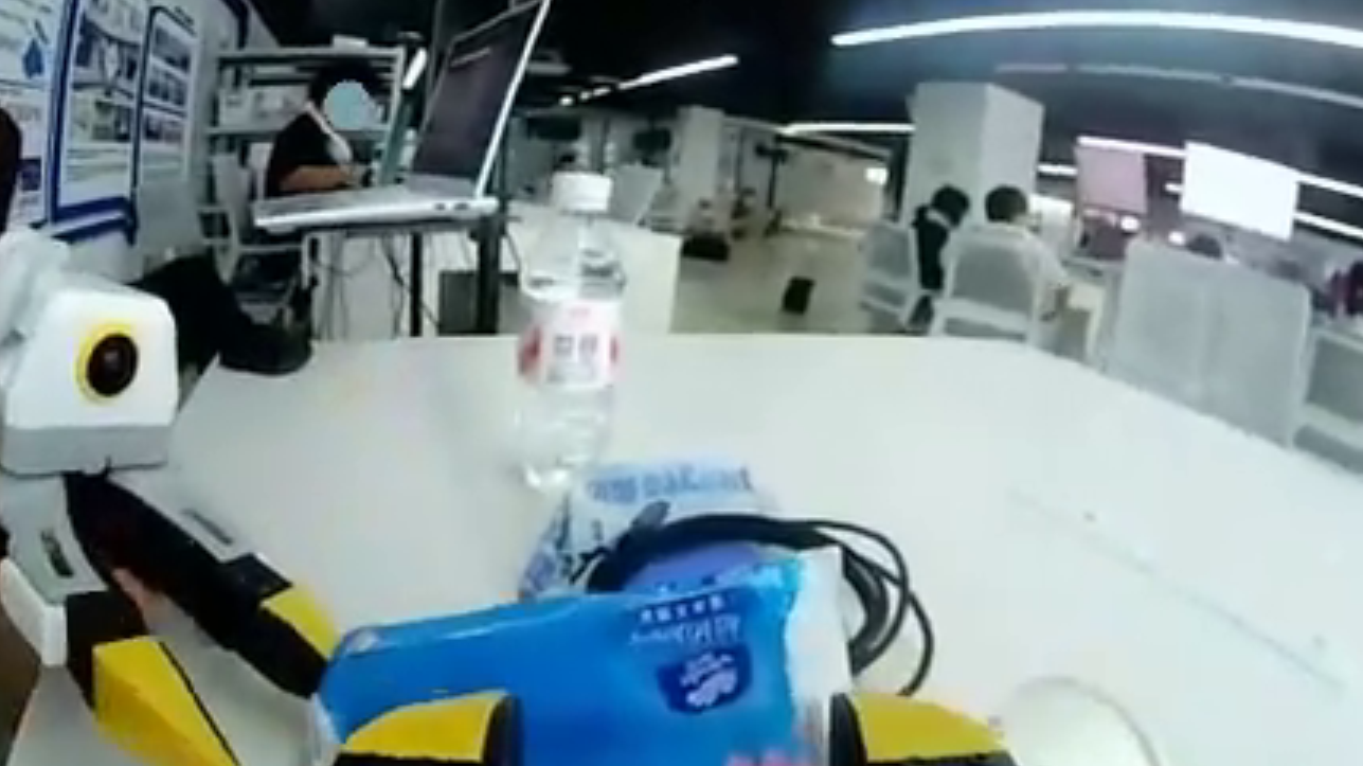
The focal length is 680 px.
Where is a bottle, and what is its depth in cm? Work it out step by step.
Position in the image: (570, 357)
Edges: (526, 327), (618, 331)
Size in pixels = √((618 − 526)² + (331 − 327)²) = 92 px
True size ≈ 4.9 cm
Distance from the camera = focal length × true size ÷ size in pixels = 680 × 4.9 ÷ 92 = 36.2 cm
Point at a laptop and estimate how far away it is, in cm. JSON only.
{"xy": [449, 179], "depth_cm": 73.8}
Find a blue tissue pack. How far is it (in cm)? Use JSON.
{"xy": [675, 707], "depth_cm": 11.7}
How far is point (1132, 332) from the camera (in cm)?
113.1
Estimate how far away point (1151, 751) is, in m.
0.20
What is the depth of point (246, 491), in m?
0.34
